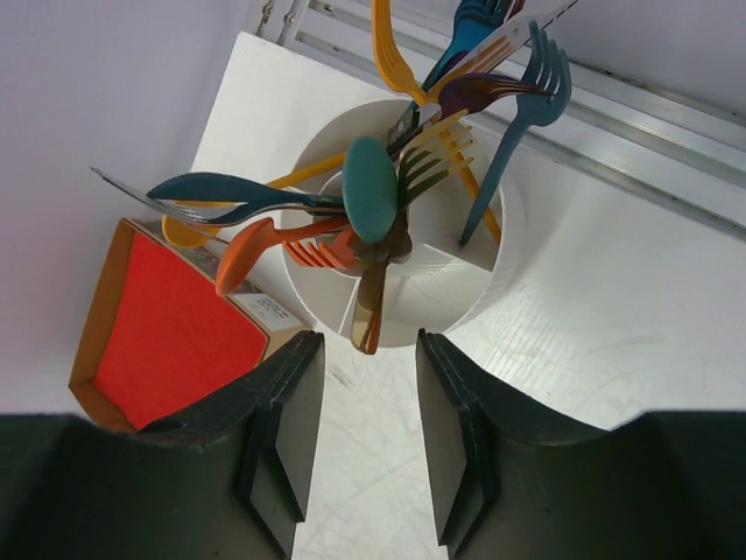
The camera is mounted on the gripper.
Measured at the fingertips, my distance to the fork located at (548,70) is 0.117 m.
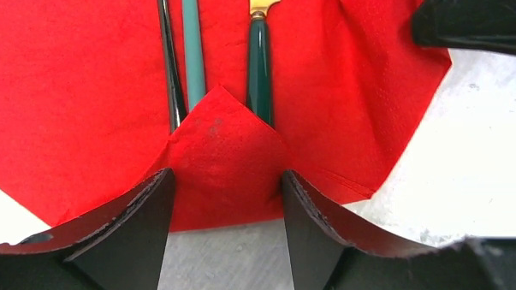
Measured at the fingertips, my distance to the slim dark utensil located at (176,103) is 0.041 m.
